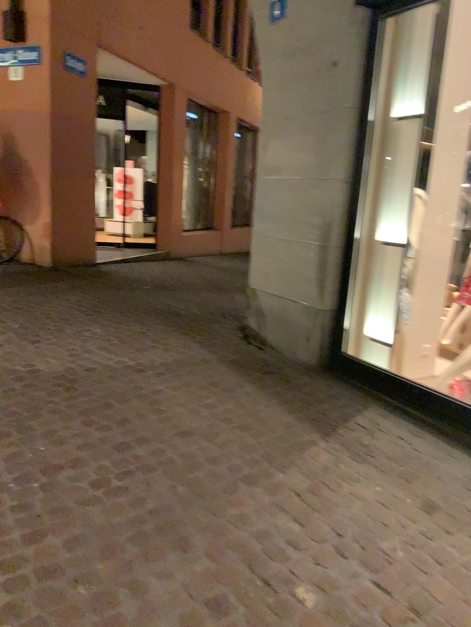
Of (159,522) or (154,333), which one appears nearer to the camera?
(159,522)

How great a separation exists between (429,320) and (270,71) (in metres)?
2.31

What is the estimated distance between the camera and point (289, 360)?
12.8 feet

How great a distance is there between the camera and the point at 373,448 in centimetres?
271

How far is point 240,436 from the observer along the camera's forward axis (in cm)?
273

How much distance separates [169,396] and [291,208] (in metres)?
1.70

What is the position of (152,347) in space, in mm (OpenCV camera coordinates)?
(-617, 308, 3898)

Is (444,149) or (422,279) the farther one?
(422,279)

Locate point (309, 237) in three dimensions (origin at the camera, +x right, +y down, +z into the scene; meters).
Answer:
(0.53, -0.49, 3.69)

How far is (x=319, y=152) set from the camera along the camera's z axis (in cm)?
351

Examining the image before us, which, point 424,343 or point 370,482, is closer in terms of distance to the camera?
point 370,482

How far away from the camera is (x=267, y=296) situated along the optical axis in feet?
13.5

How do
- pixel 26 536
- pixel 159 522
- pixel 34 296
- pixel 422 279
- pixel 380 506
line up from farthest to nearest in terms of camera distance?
1. pixel 34 296
2. pixel 422 279
3. pixel 380 506
4. pixel 159 522
5. pixel 26 536

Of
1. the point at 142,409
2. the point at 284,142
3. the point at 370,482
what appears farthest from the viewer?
the point at 284,142

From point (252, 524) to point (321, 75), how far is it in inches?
111

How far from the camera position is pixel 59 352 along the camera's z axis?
3.63 m

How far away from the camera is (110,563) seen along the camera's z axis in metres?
1.76

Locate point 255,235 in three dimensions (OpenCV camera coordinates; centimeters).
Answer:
(16, -56, 407)

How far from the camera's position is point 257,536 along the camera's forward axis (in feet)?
6.44

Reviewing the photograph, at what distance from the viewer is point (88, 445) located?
2.50m

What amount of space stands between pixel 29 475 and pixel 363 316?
8.15ft

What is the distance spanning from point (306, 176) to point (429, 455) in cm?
199

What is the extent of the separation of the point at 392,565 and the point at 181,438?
3.85ft
